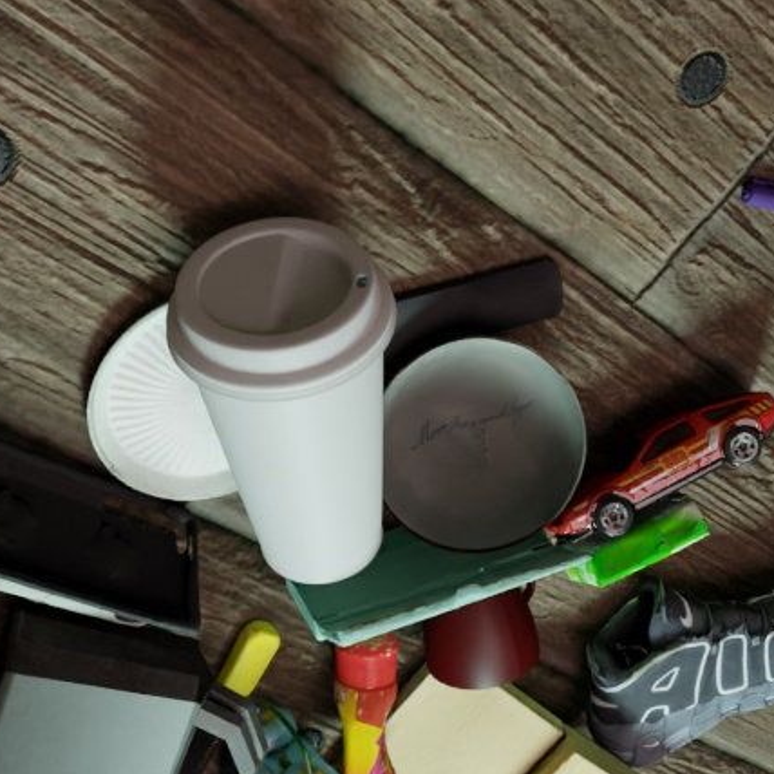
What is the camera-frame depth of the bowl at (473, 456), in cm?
112.4
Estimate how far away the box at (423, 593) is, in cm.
115.8
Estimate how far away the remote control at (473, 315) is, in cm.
109.1
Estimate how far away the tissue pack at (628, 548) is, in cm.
124.8
